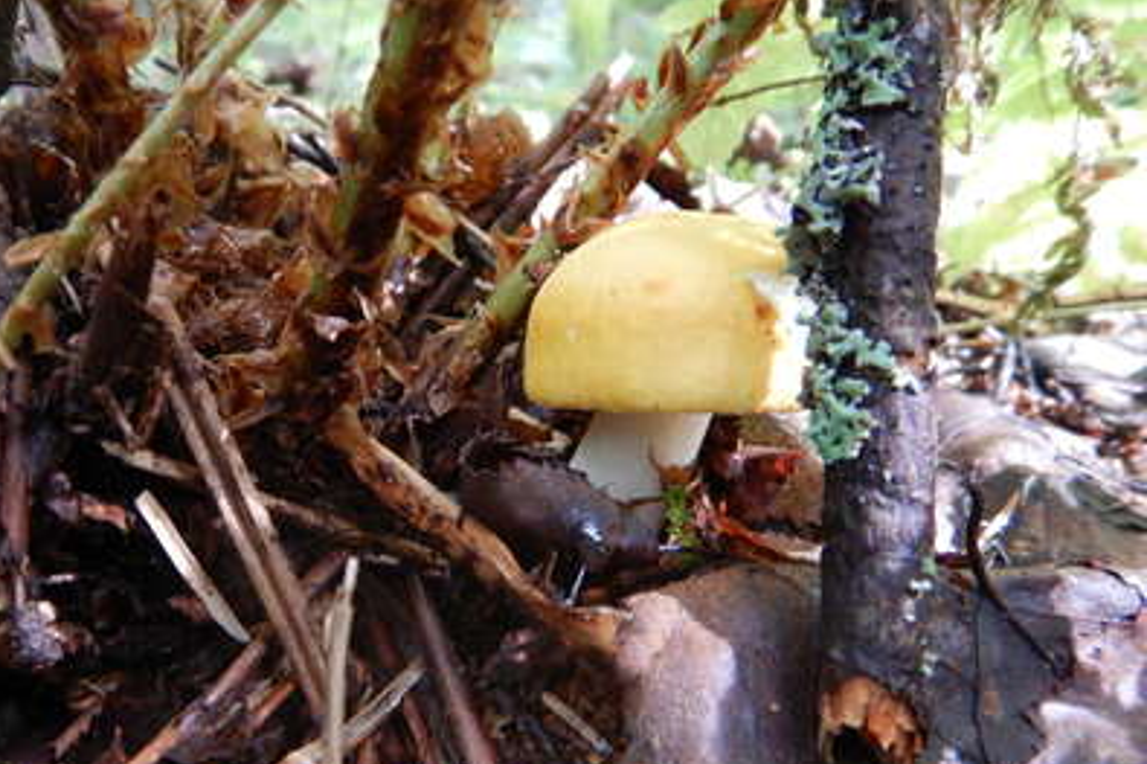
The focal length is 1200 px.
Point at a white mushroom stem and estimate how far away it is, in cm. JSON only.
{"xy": [637, 451], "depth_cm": 23.5}
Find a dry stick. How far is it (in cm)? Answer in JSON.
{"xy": [242, 512], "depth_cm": 20.3}
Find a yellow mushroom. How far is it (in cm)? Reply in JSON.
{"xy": [666, 341], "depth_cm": 20.3}
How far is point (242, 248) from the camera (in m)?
0.227
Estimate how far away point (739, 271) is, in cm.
20.9
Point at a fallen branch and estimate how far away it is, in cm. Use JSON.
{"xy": [463, 535], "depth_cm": 20.3}
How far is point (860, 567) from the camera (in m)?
0.182
